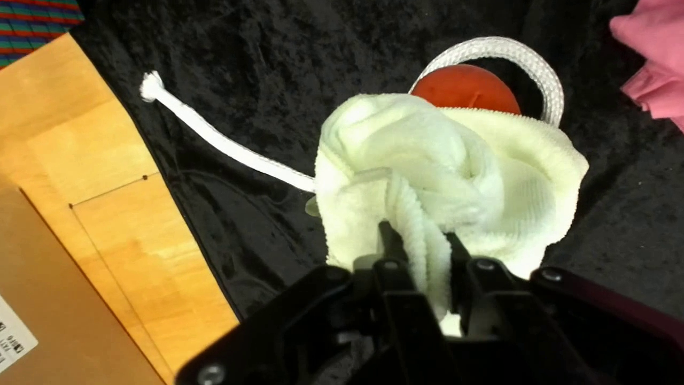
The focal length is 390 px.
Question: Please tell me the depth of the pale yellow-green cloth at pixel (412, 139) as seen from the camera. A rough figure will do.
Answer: Roughly 17 centimeters from the viewpoint.

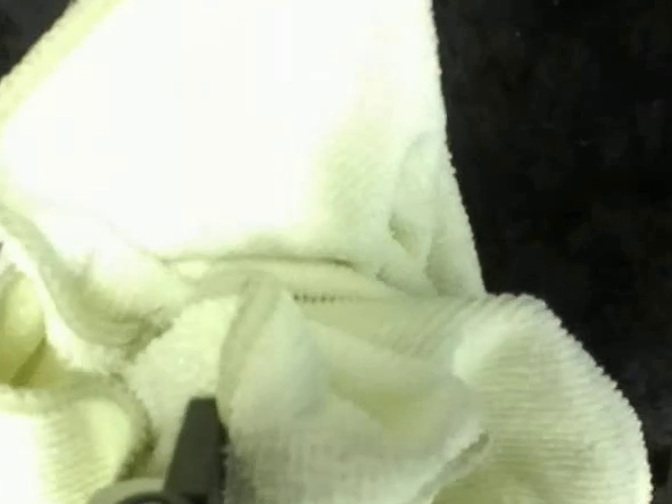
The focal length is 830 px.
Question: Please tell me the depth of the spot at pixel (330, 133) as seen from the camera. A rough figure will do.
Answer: Roughly 16 centimeters from the viewpoint.

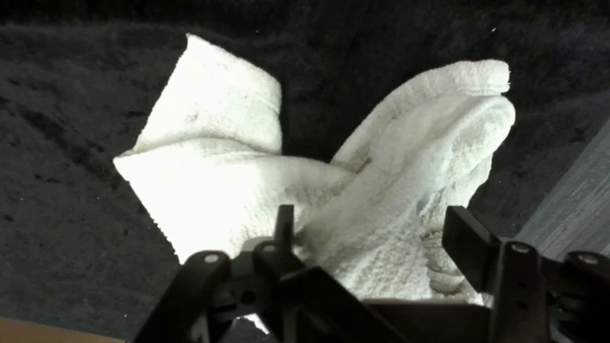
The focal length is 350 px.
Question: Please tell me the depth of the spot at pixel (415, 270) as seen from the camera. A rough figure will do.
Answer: Roughly 13 centimeters from the viewpoint.

